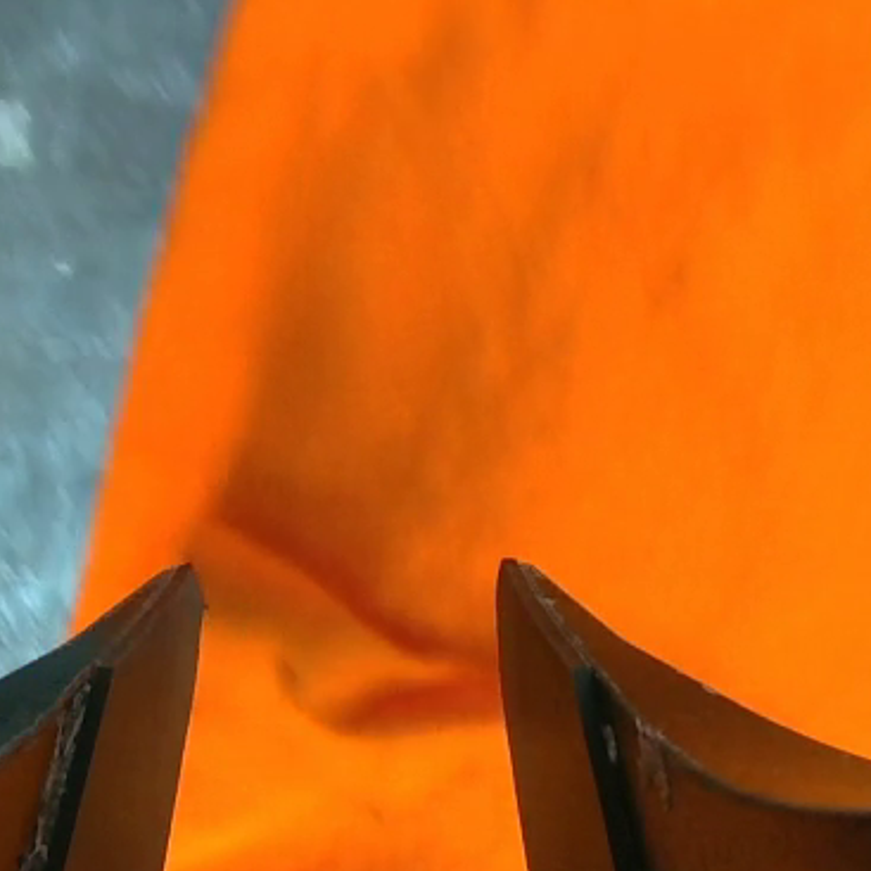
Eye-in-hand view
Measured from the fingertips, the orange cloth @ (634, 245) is 75 mm away.
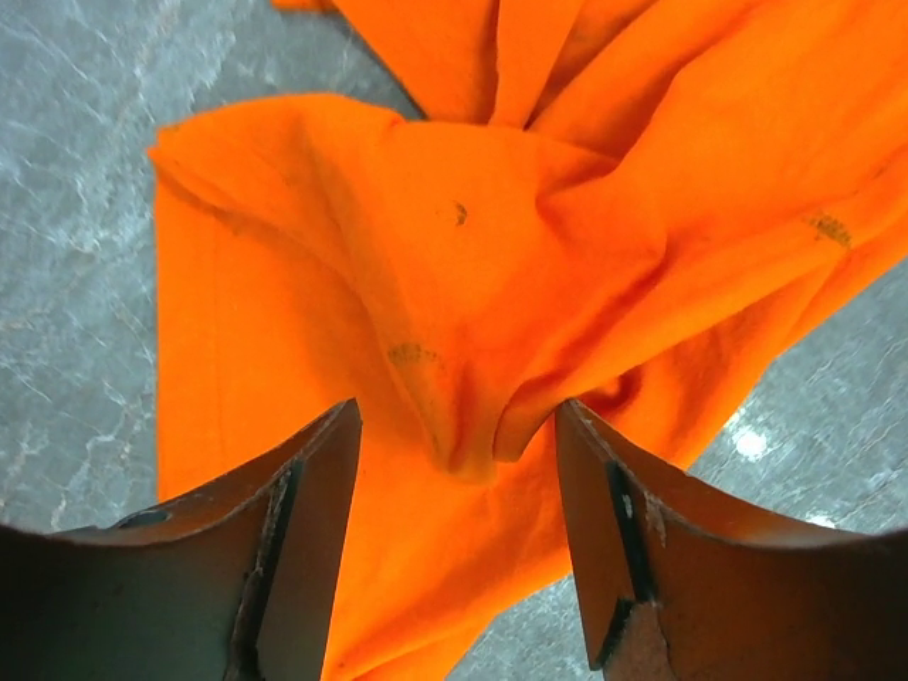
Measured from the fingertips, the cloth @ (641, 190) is 90 mm away.
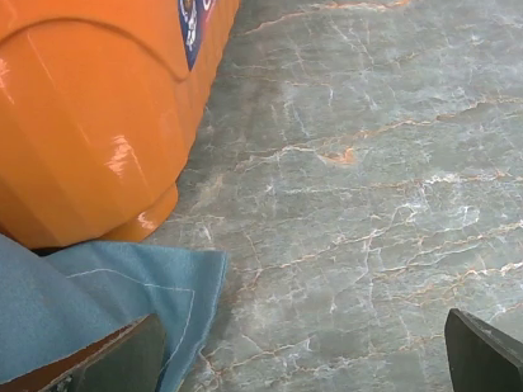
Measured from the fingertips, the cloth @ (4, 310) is 88 mm away.
